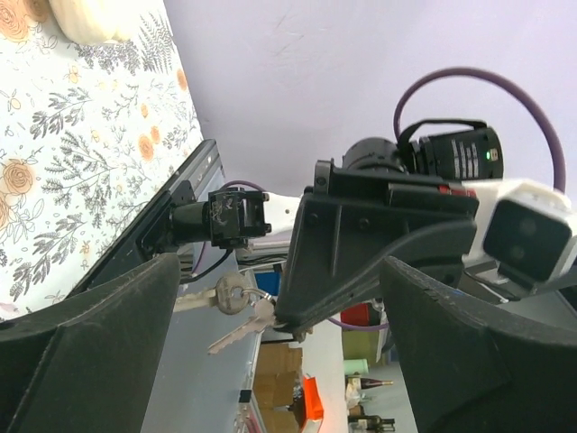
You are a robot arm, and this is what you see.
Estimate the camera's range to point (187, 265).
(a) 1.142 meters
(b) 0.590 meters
b

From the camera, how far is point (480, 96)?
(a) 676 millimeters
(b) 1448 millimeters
a

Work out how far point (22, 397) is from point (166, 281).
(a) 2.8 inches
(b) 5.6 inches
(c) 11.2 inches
a

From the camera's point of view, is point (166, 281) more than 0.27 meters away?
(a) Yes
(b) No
b

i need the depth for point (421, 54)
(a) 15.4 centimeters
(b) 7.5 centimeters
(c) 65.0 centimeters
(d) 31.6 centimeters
c

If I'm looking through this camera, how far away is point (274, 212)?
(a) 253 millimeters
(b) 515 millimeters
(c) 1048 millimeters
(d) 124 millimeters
b

